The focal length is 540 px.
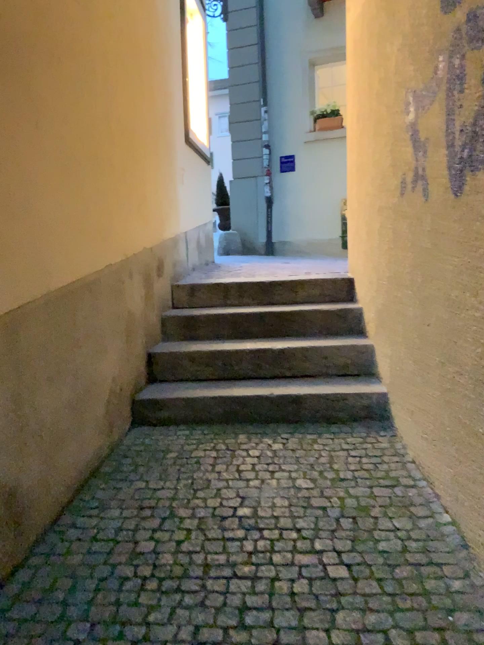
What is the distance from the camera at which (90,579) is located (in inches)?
61.1

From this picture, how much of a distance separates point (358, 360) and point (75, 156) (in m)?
1.81

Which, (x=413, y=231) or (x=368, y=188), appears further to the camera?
(x=368, y=188)

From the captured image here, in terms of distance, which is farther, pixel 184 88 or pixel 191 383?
pixel 184 88

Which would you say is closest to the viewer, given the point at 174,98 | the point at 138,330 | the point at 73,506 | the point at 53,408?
the point at 53,408

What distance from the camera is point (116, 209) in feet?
8.28

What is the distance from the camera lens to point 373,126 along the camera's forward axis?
9.24 ft

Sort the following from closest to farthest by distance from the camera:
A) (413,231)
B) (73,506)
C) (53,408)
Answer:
(53,408) < (73,506) < (413,231)

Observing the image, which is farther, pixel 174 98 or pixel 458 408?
pixel 174 98

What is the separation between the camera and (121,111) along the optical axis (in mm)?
2582

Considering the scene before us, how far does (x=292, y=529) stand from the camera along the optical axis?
1.78 meters

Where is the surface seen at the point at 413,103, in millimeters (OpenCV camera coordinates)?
(663, -816, 2064)

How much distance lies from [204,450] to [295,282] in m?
1.62

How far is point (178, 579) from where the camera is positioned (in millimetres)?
1538

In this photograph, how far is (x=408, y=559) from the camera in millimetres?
1580

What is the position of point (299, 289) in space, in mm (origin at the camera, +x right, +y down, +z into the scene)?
(403, -175, 3662)

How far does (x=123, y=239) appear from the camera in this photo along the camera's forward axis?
8.68 ft

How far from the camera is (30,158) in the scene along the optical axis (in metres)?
1.70

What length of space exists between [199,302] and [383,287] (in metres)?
1.32

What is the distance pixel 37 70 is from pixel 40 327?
2.76 ft

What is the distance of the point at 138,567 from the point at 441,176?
1.55 metres

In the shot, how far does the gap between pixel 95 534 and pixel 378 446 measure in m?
1.27

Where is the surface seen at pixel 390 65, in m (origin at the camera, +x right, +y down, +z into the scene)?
(0.71, -1.18, 2.54)
